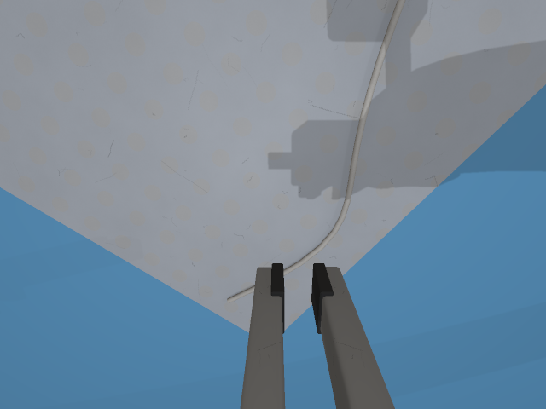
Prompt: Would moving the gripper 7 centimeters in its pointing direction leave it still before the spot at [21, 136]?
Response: yes

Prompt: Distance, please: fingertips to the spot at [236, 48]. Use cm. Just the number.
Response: 15.9

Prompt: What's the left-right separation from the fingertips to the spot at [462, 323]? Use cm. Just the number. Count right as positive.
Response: +17.7

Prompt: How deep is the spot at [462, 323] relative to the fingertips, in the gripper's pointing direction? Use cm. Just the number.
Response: 9.9

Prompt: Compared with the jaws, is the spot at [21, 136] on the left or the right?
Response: left

